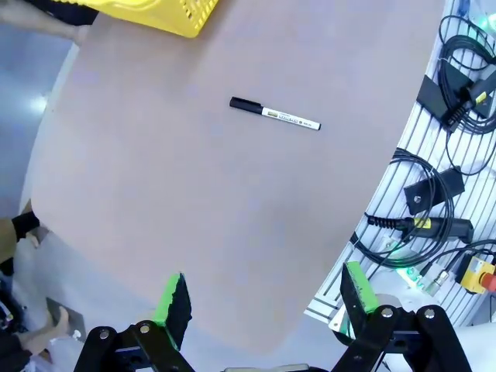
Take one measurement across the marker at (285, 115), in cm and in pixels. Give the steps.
True size: about 13.6 cm
Edge pixels: (230, 100), (320, 125)
Size in pixels = sqrt((320 - 230)^2 + (125 - 100)^2) = 93 px
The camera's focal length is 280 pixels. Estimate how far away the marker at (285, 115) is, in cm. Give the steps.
Depth = focal length * true size / size in pixels = 280 * 13.6 / 93 = 40.9 cm
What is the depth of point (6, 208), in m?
1.63
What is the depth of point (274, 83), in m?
0.40
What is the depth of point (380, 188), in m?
0.52
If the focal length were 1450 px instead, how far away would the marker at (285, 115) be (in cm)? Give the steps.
Depth = focal length * true size / size in pixels = 1450 * 13.6 / 93 = 212.0 cm
